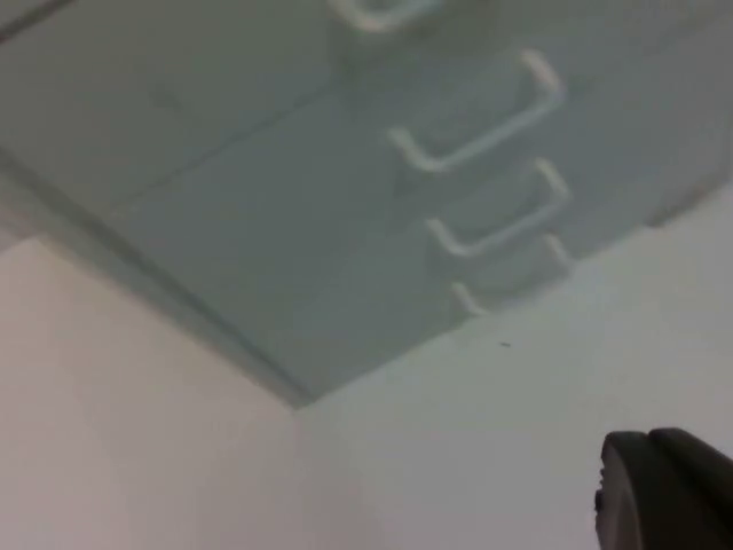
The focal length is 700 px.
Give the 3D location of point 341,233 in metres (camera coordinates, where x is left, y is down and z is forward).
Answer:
(0.014, -0.026, 0.339)

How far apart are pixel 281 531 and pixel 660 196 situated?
0.33 metres

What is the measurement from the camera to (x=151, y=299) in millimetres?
319

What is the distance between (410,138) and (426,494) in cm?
24.3

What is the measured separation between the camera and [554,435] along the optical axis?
440 mm

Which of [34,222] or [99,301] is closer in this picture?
[34,222]

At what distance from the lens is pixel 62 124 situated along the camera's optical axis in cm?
23.1

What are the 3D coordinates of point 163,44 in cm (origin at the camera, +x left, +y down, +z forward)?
(6.5, -7.6, 22.2)

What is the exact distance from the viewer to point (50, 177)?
245 mm

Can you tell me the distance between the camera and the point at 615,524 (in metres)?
0.11

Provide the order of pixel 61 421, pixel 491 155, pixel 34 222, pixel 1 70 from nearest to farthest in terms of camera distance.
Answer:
pixel 1 70 → pixel 34 222 → pixel 491 155 → pixel 61 421

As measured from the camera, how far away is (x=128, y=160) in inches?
9.93

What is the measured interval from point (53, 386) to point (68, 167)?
1.208 feet

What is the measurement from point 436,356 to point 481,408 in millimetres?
47

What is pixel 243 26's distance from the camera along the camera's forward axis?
0.748ft

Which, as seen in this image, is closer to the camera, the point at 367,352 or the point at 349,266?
the point at 349,266

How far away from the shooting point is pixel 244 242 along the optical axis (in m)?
0.32

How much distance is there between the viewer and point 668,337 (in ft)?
1.47

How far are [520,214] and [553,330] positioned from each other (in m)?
0.11

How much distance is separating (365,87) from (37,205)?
12.7 centimetres

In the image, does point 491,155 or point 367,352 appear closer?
point 491,155

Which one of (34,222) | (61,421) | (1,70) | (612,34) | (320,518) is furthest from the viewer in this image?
(61,421)

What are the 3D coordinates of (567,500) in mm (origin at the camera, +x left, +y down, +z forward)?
(-117, 127, 422)
